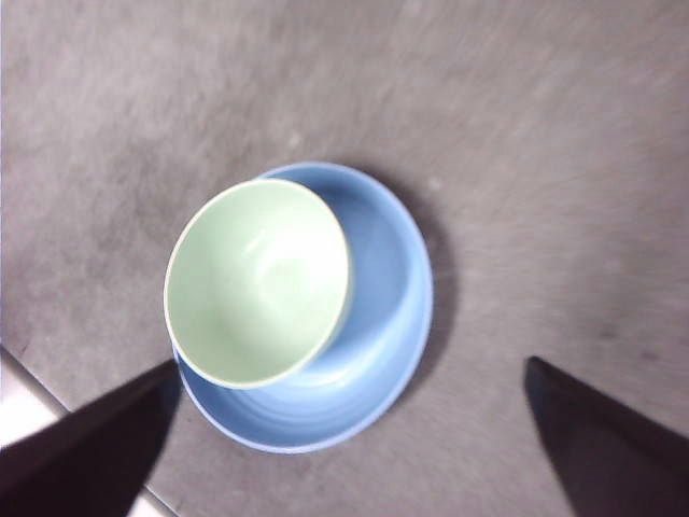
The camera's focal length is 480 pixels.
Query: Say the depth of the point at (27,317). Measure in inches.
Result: 17.8
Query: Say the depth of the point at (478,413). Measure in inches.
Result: 11.6
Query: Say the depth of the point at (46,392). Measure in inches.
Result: 16.9
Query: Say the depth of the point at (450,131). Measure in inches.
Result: 13.5
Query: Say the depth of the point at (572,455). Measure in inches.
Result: 4.0
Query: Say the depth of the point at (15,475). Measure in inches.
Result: 2.9
